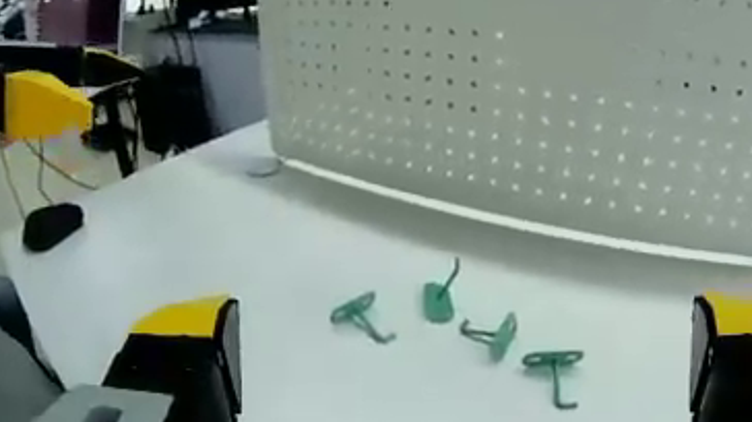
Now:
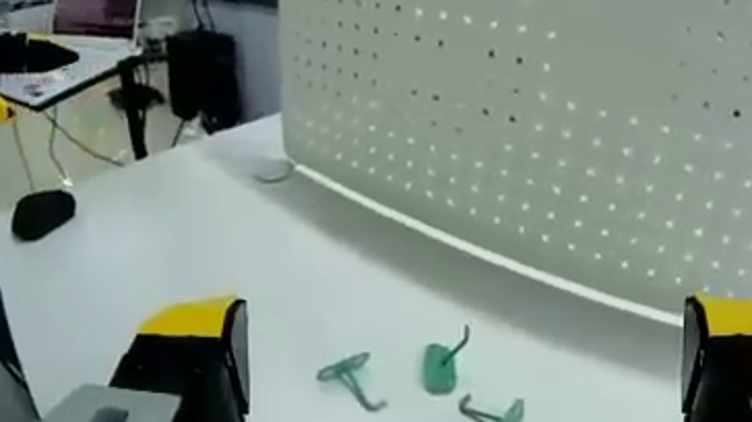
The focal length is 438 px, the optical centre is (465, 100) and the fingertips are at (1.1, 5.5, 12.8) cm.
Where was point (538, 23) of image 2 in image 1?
[492, 8]
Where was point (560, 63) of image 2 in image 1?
[515, 39]
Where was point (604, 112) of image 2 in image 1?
[562, 83]
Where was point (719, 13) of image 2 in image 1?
out of view
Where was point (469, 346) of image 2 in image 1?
[459, 276]
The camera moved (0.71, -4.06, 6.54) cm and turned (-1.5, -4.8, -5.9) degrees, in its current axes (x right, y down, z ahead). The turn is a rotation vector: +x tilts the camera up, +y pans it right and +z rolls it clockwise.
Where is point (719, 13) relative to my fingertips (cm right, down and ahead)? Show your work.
In image 1: out of view, so can't triangulate
Estimated depth ≈ 26.8 cm
Right of the camera ≈ 18.0 cm
Down from the camera ≈ -6.2 cm
Offset = (right, down, depth) − fingertips = (18.0, -6.2, 26.8) − (1.1, 5.5, 12.8) = (16.9, -11.7, 14.0) cm
Between the fingers? no
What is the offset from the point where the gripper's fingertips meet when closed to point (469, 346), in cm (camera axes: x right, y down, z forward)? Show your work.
In image 1: (459, 276)
Lens distortion: too large to triangulate
Estimated depth ≈ 30.9 cm
Right of the camera ≈ 0.3 cm
Down from the camera ≈ 19.6 cm
Offset = (right, down, depth) − fingertips = (0.3, 19.6, 30.9) − (1.1, 5.5, 12.8) = (-0.8, 14.1, 18.1) cm
Between the fingers? no
